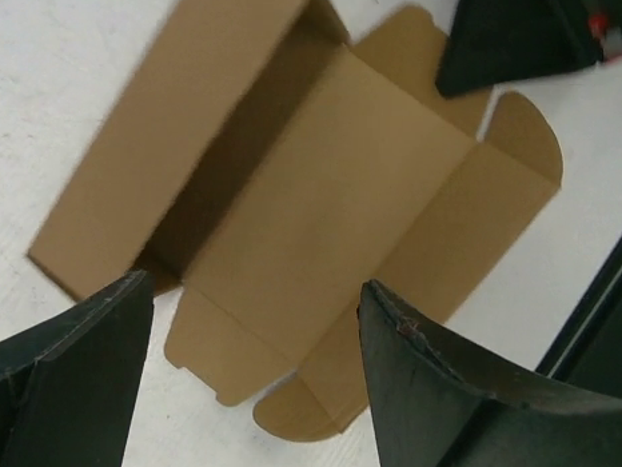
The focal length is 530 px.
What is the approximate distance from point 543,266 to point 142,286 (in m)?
0.29

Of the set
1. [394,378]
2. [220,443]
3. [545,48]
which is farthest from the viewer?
[220,443]

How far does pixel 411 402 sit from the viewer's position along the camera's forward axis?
9.3 cm

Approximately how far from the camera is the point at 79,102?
338 mm

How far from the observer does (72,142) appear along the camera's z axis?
335mm

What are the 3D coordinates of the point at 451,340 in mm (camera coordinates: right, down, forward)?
(26, 20, 99)

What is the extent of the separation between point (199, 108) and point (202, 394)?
19.2 centimetres

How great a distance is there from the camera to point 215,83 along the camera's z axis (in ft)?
0.71

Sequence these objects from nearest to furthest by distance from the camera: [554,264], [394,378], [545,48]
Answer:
[394,378], [545,48], [554,264]

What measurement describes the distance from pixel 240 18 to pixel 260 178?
140mm

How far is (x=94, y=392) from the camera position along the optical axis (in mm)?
101

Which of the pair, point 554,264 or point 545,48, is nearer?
point 545,48

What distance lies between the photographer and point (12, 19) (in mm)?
338

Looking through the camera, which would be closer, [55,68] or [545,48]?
[545,48]

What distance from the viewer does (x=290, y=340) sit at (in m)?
0.34

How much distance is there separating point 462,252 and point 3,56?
33.3cm

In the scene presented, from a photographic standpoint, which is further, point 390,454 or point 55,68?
point 55,68

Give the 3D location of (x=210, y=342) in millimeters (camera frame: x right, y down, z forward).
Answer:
(-65, 69, 332)

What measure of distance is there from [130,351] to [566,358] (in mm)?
308

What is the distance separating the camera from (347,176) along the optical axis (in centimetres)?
34.4

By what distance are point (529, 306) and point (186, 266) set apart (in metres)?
0.22

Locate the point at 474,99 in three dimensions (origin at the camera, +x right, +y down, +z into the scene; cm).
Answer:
(10.7, -8.8, 35.3)

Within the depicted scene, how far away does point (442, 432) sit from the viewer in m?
0.08
